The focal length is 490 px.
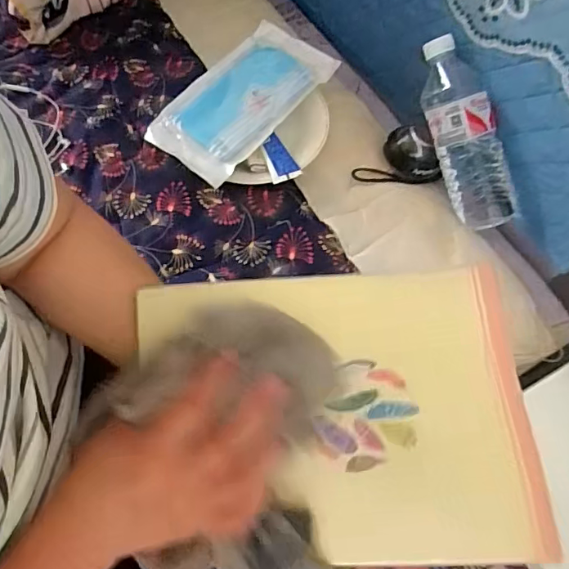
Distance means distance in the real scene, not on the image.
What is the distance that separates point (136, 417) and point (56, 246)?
13.4 centimetres

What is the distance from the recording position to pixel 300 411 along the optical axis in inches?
11.78

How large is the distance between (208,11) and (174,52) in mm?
121

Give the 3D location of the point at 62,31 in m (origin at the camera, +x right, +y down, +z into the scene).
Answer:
(-0.349, -0.396, 0.705)

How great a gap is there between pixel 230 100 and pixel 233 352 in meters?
0.419

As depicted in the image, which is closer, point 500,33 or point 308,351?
point 308,351

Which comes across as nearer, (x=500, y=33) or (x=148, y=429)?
(x=148, y=429)

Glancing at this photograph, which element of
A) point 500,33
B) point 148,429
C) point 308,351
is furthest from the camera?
point 500,33

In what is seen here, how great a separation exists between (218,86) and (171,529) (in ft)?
1.739

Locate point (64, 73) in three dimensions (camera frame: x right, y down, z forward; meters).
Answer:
(-0.334, -0.318, 0.684)

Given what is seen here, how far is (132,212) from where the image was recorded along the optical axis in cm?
58.5

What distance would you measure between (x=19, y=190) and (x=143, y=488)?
0.179 metres

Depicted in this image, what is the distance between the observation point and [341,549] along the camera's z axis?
333 millimetres

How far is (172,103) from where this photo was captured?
61.8cm

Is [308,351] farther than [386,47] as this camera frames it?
No

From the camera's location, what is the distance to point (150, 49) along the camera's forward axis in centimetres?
71.4

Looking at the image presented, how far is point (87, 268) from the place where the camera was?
1.068ft

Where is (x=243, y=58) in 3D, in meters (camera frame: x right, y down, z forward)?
(-0.059, -0.310, 0.649)

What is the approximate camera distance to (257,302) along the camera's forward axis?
333mm

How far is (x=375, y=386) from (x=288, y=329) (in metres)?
0.070

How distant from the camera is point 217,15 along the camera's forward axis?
0.755 metres

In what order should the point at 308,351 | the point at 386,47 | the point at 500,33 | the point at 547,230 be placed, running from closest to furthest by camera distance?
the point at 308,351
the point at 500,33
the point at 547,230
the point at 386,47

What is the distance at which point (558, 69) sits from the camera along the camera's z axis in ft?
1.651
